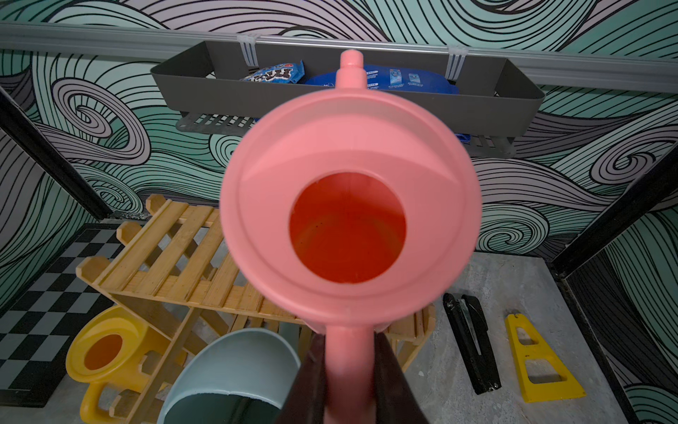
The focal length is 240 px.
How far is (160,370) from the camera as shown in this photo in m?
0.285

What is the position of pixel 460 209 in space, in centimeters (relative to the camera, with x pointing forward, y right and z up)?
(7.7, 3.7, 0.0)

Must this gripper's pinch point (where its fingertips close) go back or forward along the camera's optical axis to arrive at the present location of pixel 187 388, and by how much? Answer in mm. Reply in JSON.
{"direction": "forward", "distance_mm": 102}

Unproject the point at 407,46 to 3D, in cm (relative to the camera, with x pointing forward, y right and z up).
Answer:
(31.9, 8.3, 20.3)

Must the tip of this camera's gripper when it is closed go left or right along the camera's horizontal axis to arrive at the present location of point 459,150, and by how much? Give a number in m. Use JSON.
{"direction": "right", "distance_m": 0.040}

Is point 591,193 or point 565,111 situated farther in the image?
point 591,193

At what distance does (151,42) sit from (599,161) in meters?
0.751

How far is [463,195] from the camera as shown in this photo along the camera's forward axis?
7.9cm

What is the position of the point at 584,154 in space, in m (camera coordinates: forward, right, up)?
(0.416, 0.418, 0.090)

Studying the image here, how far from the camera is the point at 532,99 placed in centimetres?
22.4

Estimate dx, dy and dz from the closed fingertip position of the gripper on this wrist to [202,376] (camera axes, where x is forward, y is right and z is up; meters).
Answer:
(0.107, -0.122, -0.082)

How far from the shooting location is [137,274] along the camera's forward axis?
0.729 ft

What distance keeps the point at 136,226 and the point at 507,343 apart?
23.23 inches

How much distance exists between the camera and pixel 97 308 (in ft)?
1.416

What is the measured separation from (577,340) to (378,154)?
609 mm

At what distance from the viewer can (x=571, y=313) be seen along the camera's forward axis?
18.85 inches

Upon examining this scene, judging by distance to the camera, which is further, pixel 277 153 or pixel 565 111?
pixel 565 111

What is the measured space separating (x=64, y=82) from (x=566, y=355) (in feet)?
3.366

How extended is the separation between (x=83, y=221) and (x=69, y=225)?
2.8cm

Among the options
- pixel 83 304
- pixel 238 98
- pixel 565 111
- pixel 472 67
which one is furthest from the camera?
pixel 83 304

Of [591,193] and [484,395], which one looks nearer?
[484,395]

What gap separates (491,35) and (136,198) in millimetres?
820

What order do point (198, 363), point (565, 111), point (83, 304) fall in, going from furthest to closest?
1. point (83, 304)
2. point (565, 111)
3. point (198, 363)

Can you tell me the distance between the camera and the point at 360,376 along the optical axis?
0.067m

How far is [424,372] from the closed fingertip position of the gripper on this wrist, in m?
0.398

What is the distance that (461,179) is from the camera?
3.19 inches

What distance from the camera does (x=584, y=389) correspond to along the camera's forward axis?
39.7 cm
